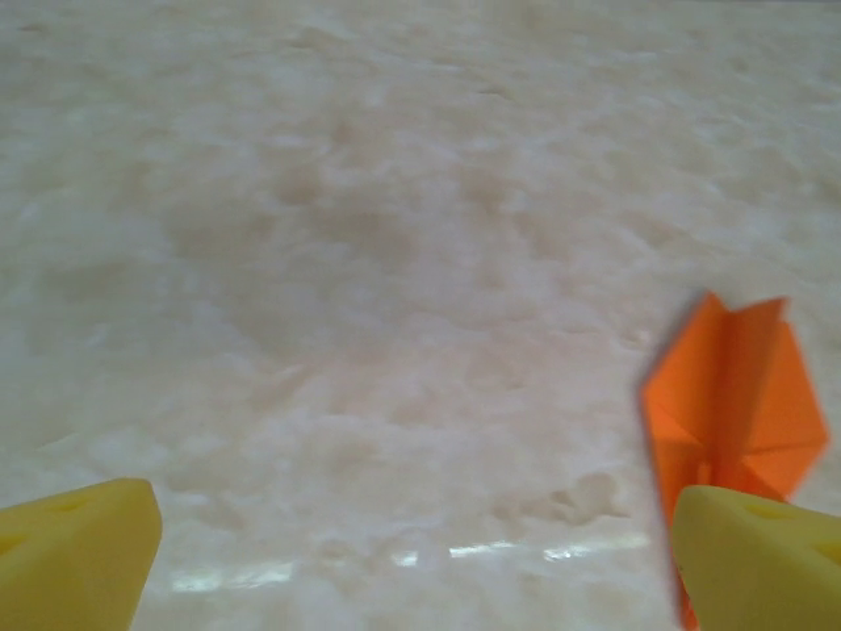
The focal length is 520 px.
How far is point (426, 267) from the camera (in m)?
0.345
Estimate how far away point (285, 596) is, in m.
0.266
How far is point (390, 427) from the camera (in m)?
0.303
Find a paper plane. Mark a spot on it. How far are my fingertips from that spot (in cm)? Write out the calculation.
Where the fingertips would meet: at (416, 508), depth: about 9.4 cm
Paper plane: at (733, 420), depth: about 30.5 cm
Ahead = object depth - fingertip depth = 30.5 - 9.4 = 21.1 cm
Right of the fingertips: about 19.1 cm
Down from the fingertips: about 2.5 cm
Distance = sqrt(ahead^2 + right^2 + down^2) = sqrt(21.1^2 + 19.1^2 + 2.5^2) = 28.6 cm
